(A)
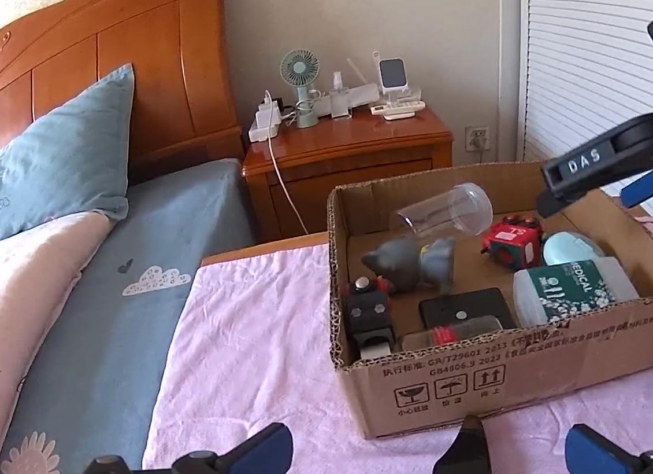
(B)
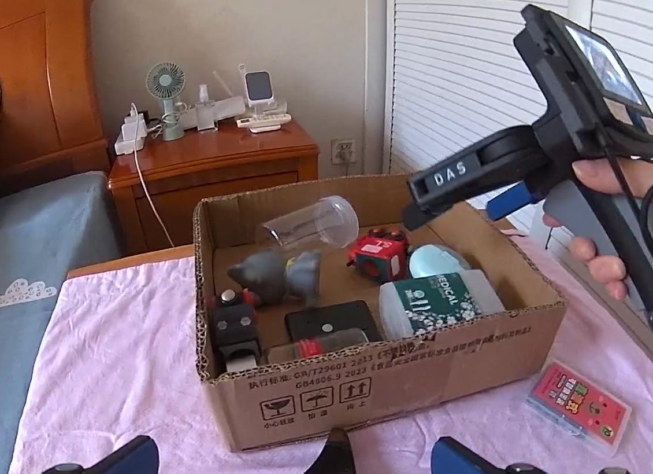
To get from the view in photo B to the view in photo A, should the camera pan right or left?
left
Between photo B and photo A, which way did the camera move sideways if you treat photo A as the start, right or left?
right
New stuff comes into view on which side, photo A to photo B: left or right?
right
